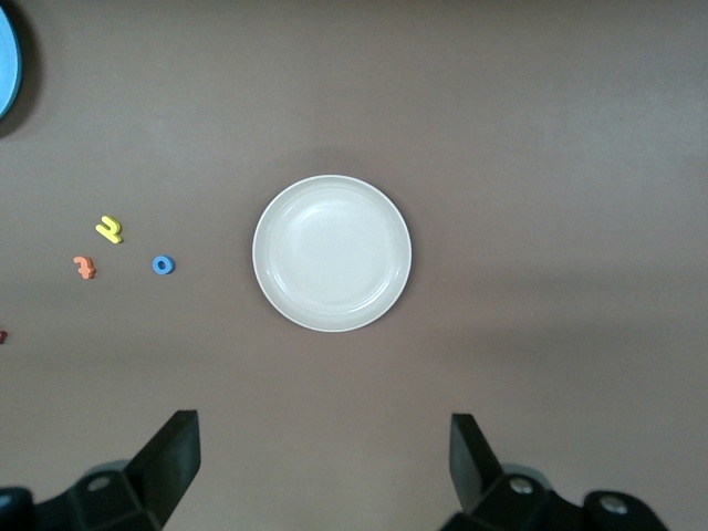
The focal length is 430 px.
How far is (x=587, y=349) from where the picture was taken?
1.872ft

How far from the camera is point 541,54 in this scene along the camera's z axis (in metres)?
0.508

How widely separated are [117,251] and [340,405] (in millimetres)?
367

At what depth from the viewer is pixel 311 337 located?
22.88 inches

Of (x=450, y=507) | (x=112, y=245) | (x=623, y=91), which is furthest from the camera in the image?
(x=450, y=507)

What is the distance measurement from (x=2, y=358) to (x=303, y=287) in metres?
0.448

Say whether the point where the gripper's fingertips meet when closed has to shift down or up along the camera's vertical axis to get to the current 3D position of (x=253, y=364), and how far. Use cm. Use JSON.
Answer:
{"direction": "down", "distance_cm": 7.5}

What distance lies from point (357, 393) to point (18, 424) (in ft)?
1.642

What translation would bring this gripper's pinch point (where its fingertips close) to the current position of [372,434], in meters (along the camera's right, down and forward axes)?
(0.033, 0.176, 0.439)

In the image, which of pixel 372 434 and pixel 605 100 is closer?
pixel 605 100

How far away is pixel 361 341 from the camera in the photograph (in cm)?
57.9

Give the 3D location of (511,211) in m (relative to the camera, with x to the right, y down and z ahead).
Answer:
(0.196, -0.070, 0.542)

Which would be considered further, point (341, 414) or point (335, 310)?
point (341, 414)

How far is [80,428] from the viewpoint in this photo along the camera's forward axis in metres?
0.619

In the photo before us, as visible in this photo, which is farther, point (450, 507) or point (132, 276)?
point (450, 507)

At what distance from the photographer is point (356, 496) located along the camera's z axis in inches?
24.45

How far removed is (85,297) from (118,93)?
27.4 cm

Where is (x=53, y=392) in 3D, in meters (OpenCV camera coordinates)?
(-0.436, 0.180, 0.610)

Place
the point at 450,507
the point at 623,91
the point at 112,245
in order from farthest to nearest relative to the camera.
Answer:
the point at 450,507 > the point at 112,245 > the point at 623,91

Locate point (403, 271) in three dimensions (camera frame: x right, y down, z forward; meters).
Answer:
(0.058, 0.005, 0.538)

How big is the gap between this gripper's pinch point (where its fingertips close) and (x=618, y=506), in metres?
0.098

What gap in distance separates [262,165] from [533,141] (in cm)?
33.9

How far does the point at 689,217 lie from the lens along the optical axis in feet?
1.758

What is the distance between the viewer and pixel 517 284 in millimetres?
558

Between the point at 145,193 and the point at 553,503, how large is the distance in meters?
0.576

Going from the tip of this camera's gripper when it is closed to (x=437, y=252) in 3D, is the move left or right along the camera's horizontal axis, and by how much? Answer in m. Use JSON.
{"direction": "right", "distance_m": 0.115}

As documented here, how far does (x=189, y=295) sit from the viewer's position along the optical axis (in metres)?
0.577
